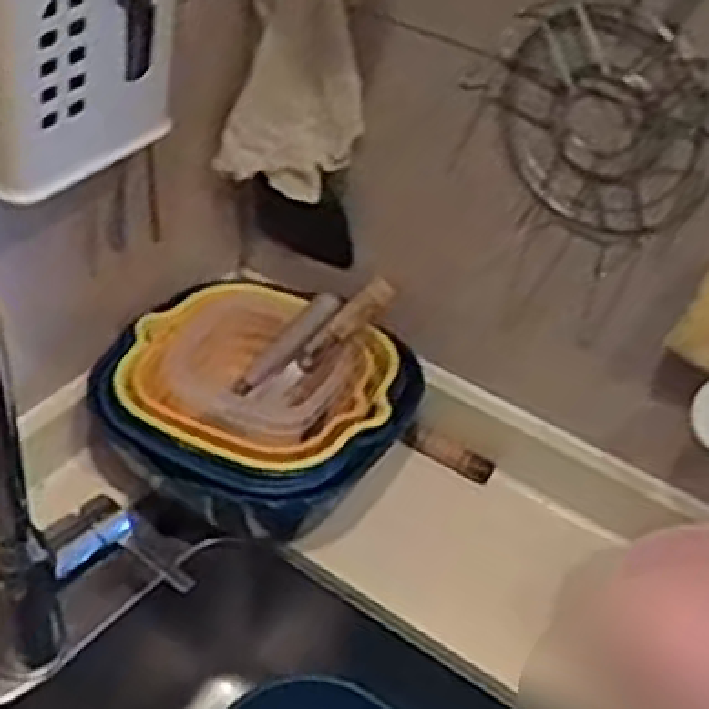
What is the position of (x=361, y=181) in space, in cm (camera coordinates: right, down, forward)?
(0.5, -13.5, 89.0)

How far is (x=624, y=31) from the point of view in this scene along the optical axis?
741 millimetres

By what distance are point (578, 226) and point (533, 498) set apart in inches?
9.48

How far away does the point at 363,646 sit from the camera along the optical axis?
0.918 metres

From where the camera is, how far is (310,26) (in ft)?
2.781

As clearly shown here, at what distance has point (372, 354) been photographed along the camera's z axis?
3.008 feet

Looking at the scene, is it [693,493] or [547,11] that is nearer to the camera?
[547,11]

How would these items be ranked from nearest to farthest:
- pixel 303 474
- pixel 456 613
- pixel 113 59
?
pixel 113 59, pixel 303 474, pixel 456 613

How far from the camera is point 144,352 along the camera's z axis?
0.880 m

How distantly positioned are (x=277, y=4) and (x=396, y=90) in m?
0.110

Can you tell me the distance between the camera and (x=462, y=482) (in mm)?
938

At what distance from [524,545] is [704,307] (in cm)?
27.7

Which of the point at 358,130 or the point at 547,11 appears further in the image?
the point at 358,130

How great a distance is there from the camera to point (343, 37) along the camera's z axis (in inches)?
33.39

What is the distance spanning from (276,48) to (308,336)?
22.0 cm

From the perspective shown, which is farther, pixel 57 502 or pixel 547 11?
pixel 57 502

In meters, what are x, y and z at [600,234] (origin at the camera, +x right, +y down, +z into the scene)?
(0.168, -0.082, 0.793)

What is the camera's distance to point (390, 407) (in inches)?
33.51

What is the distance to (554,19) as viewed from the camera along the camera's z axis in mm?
727

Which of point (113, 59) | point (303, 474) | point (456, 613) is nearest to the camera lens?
point (113, 59)

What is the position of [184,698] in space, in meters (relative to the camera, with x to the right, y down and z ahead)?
(-0.152, 0.310, 1.000)

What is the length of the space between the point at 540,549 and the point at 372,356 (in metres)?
0.206

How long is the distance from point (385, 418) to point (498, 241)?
0.527 ft
